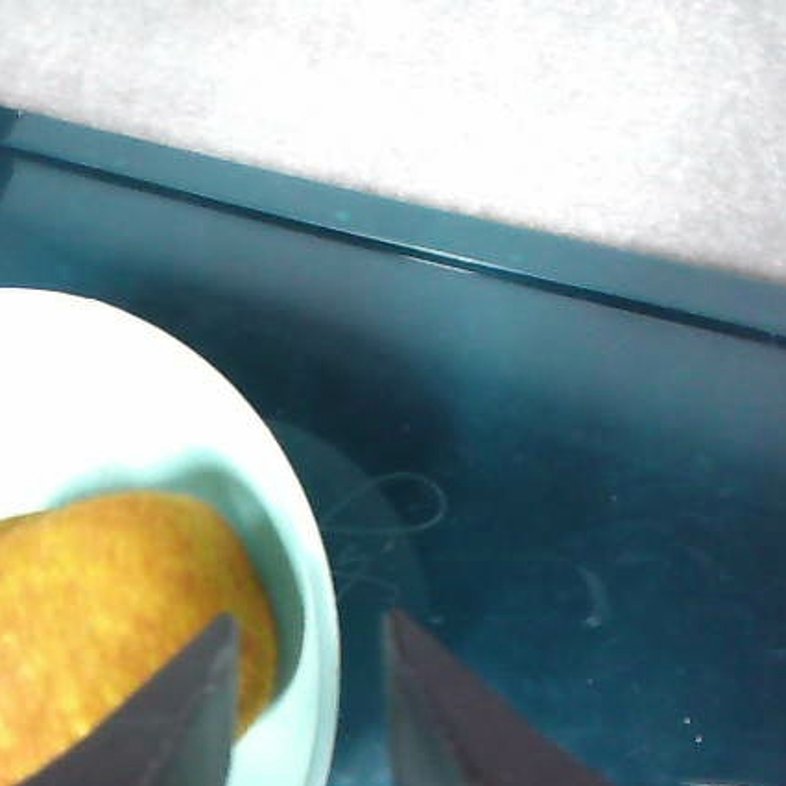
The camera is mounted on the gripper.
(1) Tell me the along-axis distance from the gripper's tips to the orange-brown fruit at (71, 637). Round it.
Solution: 1 cm in the pointing direction.
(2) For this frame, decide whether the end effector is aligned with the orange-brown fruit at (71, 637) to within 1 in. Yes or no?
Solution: No
